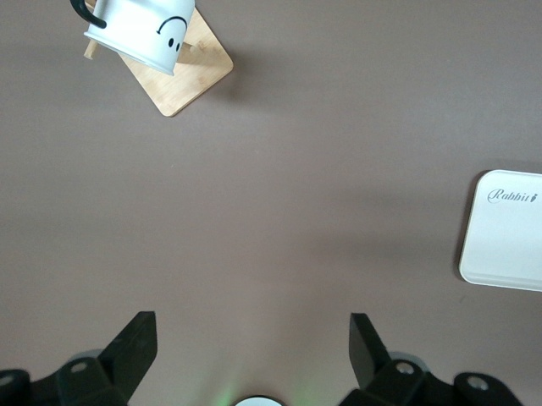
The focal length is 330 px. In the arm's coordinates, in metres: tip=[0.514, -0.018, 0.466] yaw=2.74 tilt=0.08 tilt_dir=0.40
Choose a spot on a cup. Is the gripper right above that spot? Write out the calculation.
Cup: at (146, 30)
Spot straight below the gripper: (282, 203)
Offset right in the picture ≈ -0.121 m
Offset up in the picture ≈ 0.211 m
Picture right, in the arm's axes = (cos(yaw), sin(yaw)) = (cos(2.74), sin(2.74)) = (-0.920, 0.391)
Picture up, in the arm's axes = (-sin(yaw), cos(yaw)) = (-0.391, -0.920)
Move = offset right * picture right + offset up * picture up = -0.121 * (-0.920, 0.391) + 0.211 * (-0.391, -0.920) = (0.029, -0.241) m
Goal = tip + move = (0.514, -0.018) + (0.029, -0.241) = (0.543, -0.259) m
Length of the move = sqrt(0.029^2 + (-0.241)^2) = 0.243 m
Lined up (within 0.02 m)? 0.243 >= 0.02, so no
